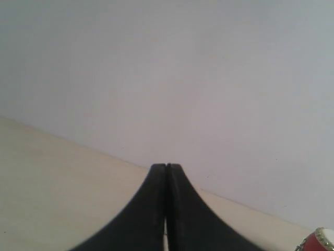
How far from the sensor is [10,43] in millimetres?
620

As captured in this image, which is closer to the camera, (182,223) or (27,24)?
(182,223)

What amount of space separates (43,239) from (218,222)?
15.04 inches

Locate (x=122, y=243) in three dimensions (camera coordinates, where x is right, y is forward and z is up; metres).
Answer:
(-0.010, 0.061, -0.030)

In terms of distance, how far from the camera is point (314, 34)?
24.51 inches

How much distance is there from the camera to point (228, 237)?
0.06m

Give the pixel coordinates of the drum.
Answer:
(319, 241)

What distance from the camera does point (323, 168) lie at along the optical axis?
2.356 ft

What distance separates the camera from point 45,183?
1.596ft

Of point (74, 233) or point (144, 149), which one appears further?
point (144, 149)

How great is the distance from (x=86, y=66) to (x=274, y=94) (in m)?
0.48

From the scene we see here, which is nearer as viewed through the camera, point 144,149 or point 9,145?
point 9,145

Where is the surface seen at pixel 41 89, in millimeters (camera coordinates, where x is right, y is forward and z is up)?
(-312, 650, 60)

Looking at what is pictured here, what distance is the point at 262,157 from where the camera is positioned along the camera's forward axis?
708mm

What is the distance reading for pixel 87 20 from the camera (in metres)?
0.61

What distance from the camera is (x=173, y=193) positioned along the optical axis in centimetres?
8.9

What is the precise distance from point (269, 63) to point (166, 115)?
0.29 metres

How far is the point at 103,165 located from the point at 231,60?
1.335ft
